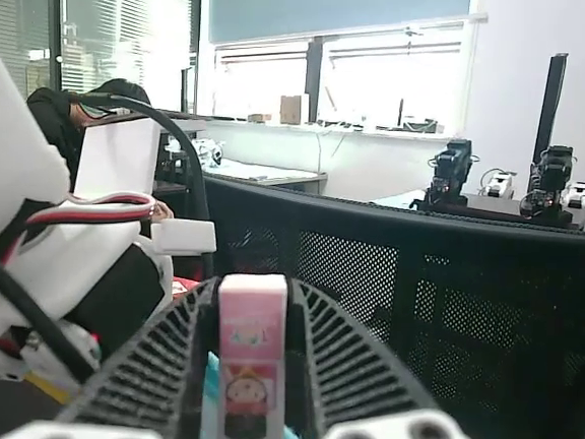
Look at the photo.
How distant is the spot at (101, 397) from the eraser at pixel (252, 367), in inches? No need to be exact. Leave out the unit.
2
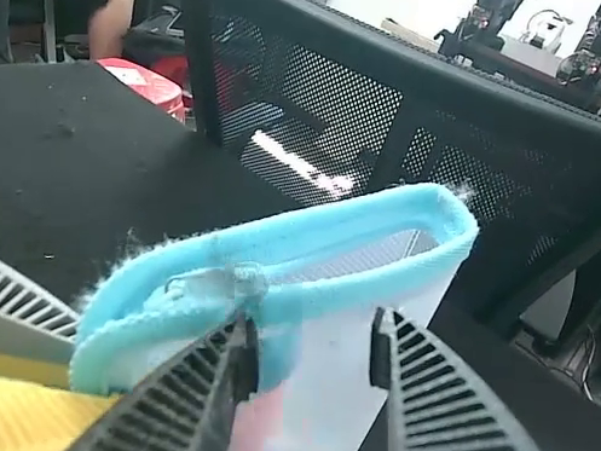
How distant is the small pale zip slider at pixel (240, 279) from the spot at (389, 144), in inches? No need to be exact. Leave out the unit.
15
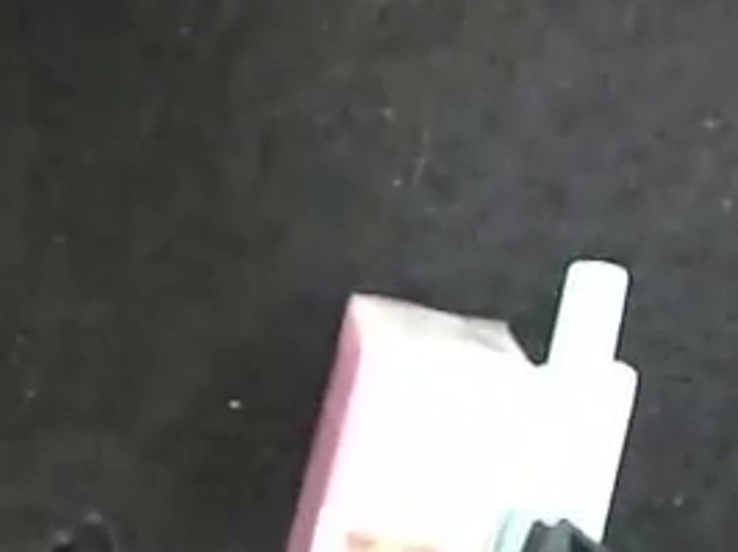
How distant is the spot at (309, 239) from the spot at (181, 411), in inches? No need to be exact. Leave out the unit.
1
